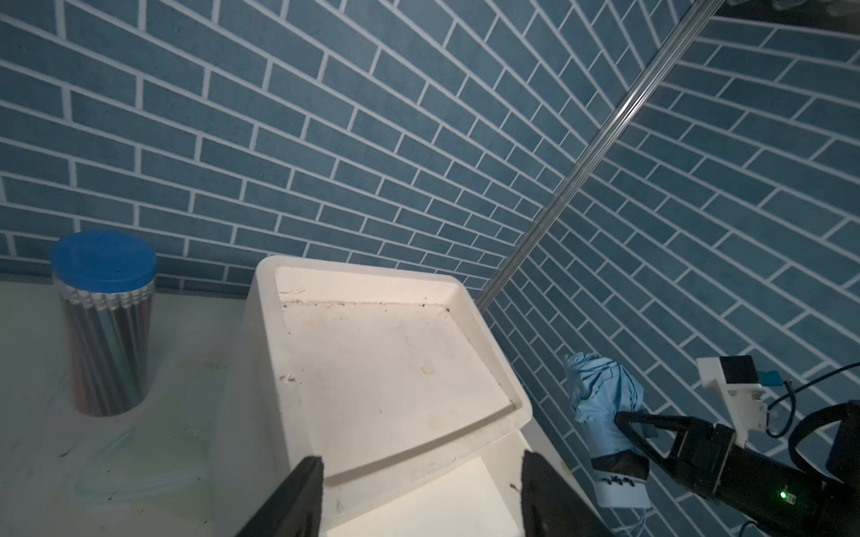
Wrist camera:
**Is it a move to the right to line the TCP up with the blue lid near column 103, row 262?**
No

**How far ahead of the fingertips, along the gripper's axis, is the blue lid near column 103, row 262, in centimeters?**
Approximately 19 centimeters.

